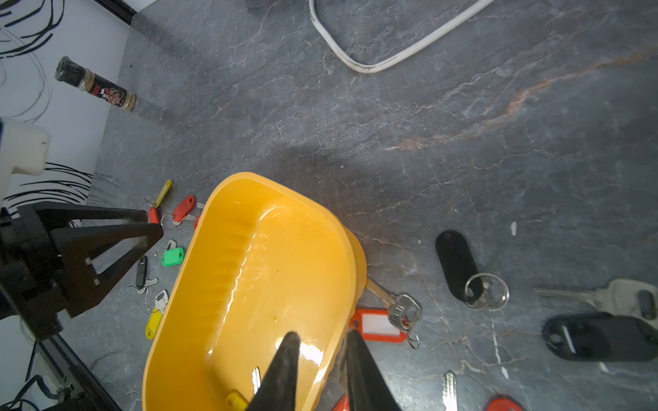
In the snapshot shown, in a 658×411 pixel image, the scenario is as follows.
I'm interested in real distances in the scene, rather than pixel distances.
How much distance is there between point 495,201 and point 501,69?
0.099 metres

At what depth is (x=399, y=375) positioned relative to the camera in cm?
18.2

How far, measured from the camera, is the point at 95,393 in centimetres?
37.3

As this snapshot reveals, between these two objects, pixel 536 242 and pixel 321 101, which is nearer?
pixel 536 242

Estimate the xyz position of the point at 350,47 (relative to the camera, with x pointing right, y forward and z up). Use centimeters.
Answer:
(3.1, 25.1, 15.9)

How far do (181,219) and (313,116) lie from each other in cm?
24.3

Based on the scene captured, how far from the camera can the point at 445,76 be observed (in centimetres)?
20.0

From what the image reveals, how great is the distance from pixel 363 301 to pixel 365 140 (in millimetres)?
141

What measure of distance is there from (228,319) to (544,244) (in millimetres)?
301

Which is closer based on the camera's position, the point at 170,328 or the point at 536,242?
the point at 536,242

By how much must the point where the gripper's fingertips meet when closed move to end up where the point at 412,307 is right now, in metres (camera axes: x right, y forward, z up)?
(0.072, 0.089, -0.027)

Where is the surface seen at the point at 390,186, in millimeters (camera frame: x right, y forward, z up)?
(62, 208, 15)

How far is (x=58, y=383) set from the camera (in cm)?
41.5

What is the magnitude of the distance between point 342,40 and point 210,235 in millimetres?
244

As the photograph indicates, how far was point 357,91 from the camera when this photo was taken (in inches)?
9.41

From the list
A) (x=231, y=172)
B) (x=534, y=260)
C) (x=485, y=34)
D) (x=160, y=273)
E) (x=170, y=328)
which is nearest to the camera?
(x=534, y=260)

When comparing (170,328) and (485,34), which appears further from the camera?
(170,328)

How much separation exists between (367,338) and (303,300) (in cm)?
6.8

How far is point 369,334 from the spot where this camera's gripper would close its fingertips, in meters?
0.119

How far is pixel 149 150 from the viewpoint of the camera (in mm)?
424

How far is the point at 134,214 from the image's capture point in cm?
25.3

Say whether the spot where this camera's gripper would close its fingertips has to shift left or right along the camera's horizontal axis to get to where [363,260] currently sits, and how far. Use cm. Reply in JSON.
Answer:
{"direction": "right", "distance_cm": 3.5}

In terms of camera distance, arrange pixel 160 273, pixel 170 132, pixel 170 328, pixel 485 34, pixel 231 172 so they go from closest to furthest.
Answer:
pixel 485 34 < pixel 170 328 < pixel 231 172 < pixel 160 273 < pixel 170 132

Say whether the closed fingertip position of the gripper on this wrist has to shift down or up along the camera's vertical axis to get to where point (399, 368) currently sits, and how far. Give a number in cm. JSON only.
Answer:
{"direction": "down", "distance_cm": 7.1}

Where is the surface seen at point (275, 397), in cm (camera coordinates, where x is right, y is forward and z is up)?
(-1.2, 6.1, -4.8)

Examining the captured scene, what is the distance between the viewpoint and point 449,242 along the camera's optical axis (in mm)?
177

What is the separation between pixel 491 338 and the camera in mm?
159
